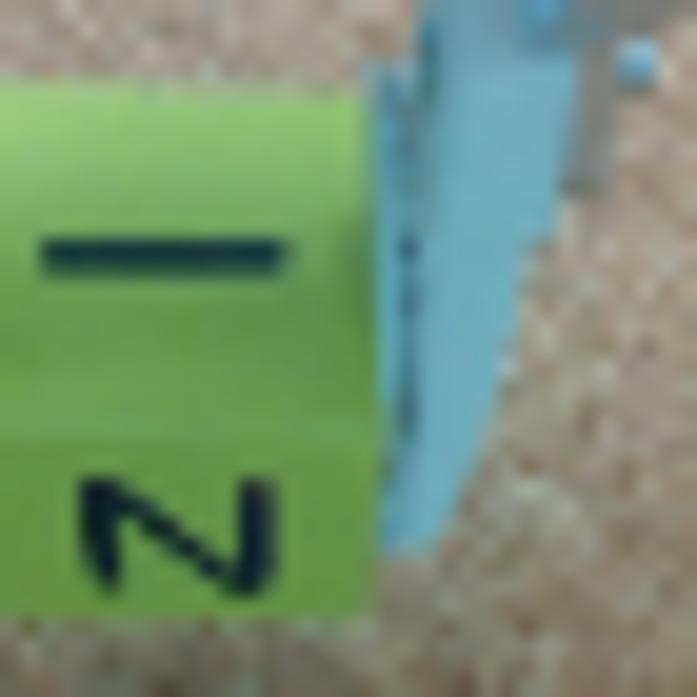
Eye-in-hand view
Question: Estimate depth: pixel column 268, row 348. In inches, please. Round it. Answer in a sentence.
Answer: From the lens, pixel column 268, row 348 is about 7 inches away.

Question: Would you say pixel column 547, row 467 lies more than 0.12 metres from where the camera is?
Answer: yes

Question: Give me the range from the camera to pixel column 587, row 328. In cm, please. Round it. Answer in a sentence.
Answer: Pixel column 587, row 328 sits 25 centimetres from the camera.

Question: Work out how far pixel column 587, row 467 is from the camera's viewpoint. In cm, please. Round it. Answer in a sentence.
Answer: In camera coordinates, pixel column 587, row 467 has a depth of 25 centimetres.

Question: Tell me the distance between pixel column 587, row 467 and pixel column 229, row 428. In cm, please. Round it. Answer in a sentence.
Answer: A string stretched from pixel column 587, row 467 to pixel column 229, row 428 would measure 8 centimetres.

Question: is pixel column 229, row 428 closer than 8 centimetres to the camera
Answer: no

